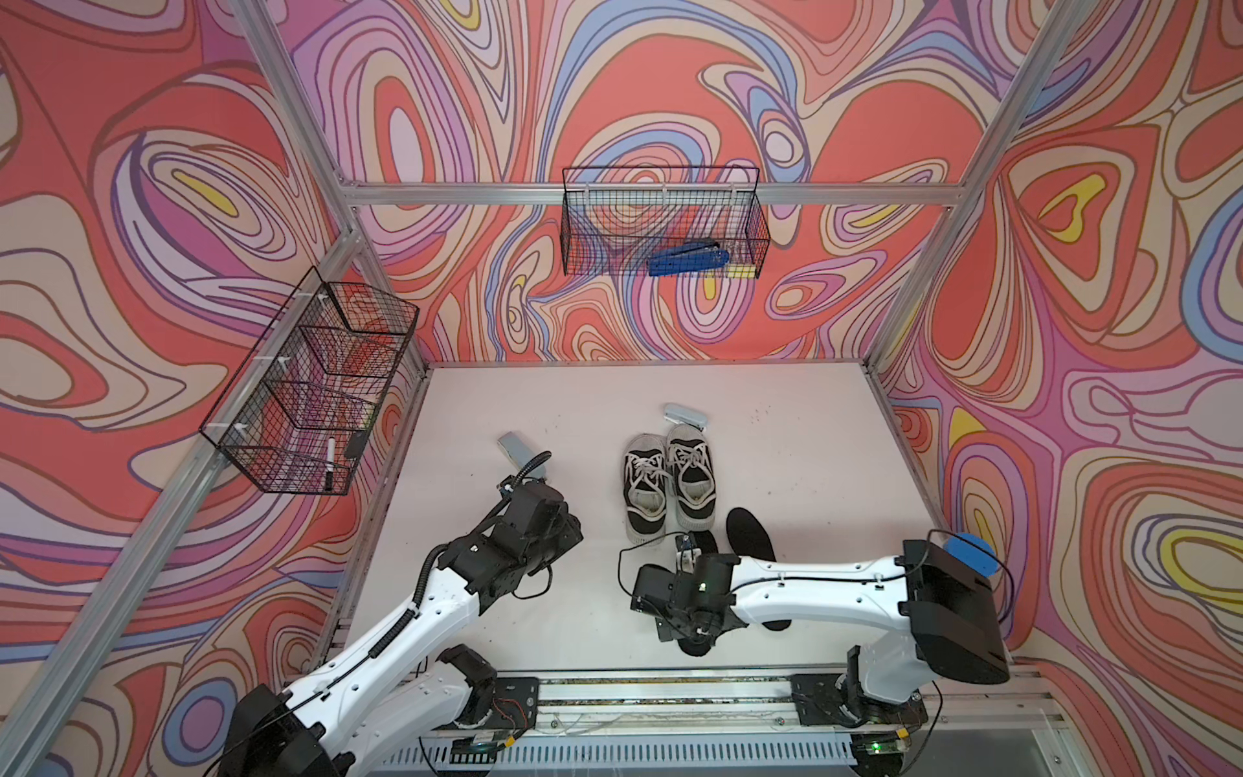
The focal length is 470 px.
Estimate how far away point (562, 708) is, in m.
0.755
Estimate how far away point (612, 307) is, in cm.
114.8
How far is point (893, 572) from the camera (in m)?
0.461
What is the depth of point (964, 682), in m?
0.455
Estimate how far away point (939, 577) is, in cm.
47.9
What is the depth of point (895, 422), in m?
1.169
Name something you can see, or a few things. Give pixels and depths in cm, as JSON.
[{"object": "small grey white device", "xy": [694, 418], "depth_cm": 106.2}]
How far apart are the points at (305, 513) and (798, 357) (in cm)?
115.4
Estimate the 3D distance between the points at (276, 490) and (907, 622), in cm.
90.6
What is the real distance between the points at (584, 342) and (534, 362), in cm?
15.2
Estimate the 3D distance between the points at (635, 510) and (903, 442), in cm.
69.2
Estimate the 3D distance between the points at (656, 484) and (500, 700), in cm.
44.1
